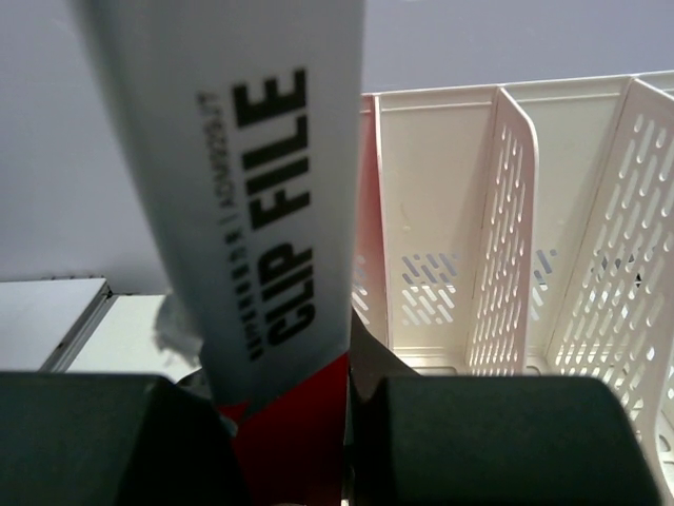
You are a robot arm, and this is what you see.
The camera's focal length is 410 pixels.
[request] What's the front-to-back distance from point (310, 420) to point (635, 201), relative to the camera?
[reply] 7 in
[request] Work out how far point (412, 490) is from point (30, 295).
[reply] 28 in
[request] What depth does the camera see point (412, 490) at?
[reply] 1 in
